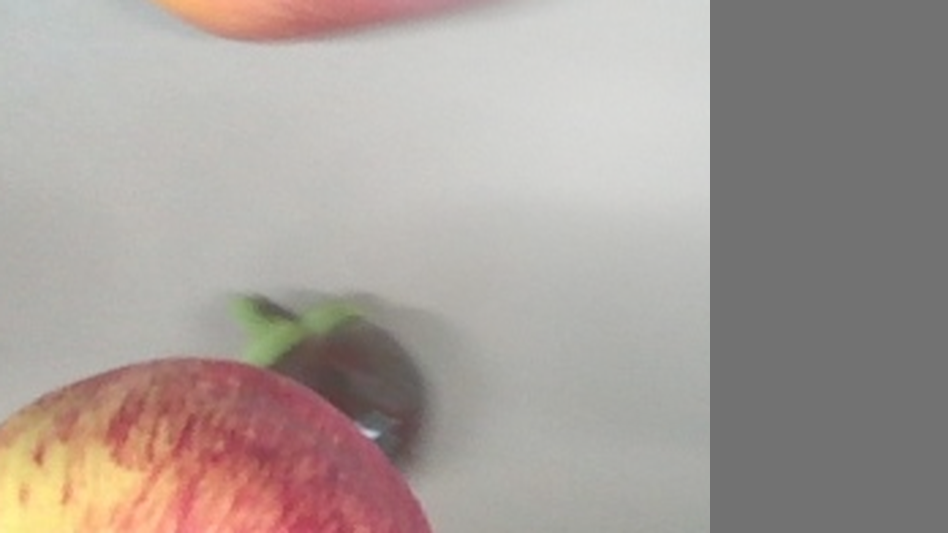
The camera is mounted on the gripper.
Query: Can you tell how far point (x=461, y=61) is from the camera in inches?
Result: approx. 12.3 inches
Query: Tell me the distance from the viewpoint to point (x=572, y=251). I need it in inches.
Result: approx. 12.8 inches
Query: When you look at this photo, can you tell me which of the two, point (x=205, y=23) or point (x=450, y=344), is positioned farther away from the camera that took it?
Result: point (x=450, y=344)
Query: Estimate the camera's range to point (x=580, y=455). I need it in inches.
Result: approx. 13.6 inches
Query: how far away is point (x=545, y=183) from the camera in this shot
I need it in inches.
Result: approx. 12.6 inches
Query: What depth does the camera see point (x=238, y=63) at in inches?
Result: approx. 12.5 inches
